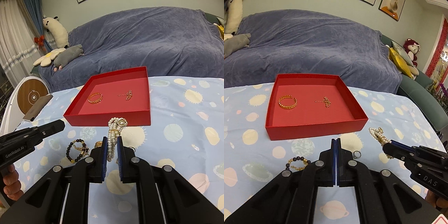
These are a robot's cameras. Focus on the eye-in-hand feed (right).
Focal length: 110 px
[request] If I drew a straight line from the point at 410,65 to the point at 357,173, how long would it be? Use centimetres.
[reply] My estimate is 197.2 centimetres.
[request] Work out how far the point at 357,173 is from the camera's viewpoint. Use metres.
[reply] Close to 0.066 metres.
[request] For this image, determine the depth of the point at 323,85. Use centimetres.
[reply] The point at 323,85 sits about 42.3 centimetres away.
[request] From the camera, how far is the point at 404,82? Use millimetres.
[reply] It's roughly 1075 millimetres from the lens.
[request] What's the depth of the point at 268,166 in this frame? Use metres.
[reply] 0.160 metres or so.
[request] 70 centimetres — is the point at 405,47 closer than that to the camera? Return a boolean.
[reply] False
